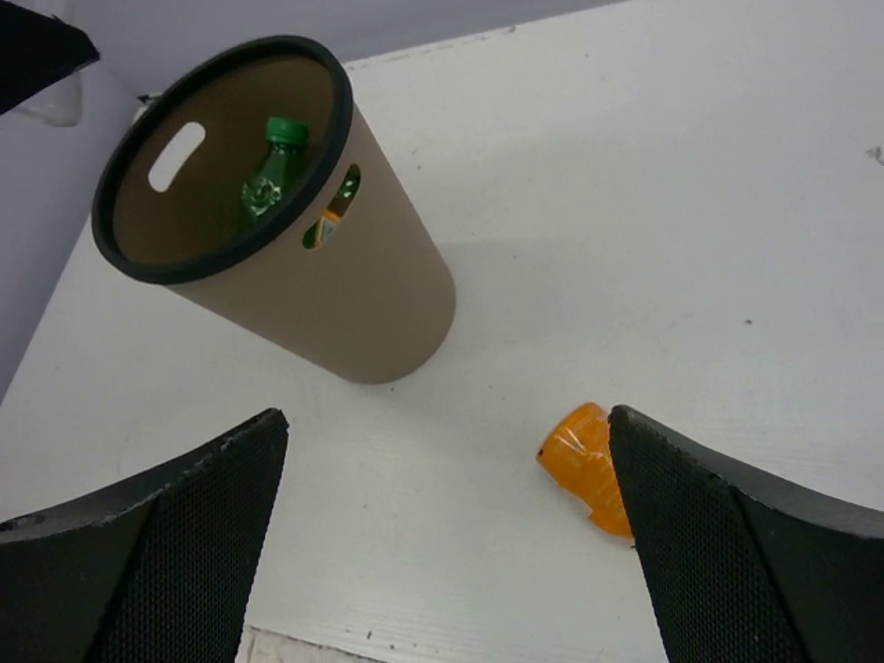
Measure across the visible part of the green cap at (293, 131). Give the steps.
Real size ≈ 3.1 cm
Opposite edges: (266, 127), (308, 134)
Size in the image = √((308 - 266)² + (134 - 127)²) = 43 px
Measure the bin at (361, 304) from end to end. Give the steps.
Real size ≈ 26.0 cm
Opposite edges: (138, 119), (445, 265)
Size in the image = √((445 - 138)² + (265 - 119)²) = 340 px
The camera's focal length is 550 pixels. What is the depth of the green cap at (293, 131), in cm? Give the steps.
Depth = focal length × real size / size in the image = 550 × 3.1 / 43 = 39.7 cm
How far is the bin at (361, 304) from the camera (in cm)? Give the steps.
Depth = focal length × real size / size in the image = 550 × 26.0 / 340 = 42.1 cm
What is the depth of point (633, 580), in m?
0.385
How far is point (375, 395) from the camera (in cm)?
52.2
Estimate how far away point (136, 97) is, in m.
0.955
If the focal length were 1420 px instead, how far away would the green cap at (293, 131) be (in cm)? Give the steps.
Depth = focal length × real size / size in the image = 1420 × 3.1 / 43 = 102.4 cm
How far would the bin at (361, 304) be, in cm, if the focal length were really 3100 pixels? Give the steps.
Depth = focal length × real size / size in the image = 3100 × 26.0 / 340 = 237.1 cm
